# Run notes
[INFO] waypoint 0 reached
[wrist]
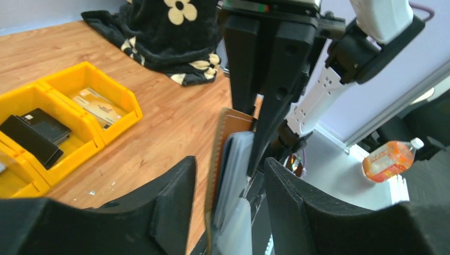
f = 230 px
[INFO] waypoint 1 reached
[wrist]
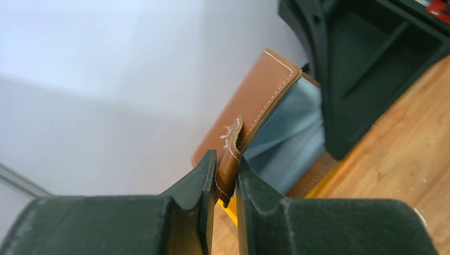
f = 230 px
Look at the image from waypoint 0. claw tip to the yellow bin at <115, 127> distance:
43 centimeters
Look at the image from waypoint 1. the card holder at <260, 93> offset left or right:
right: 2 centimeters
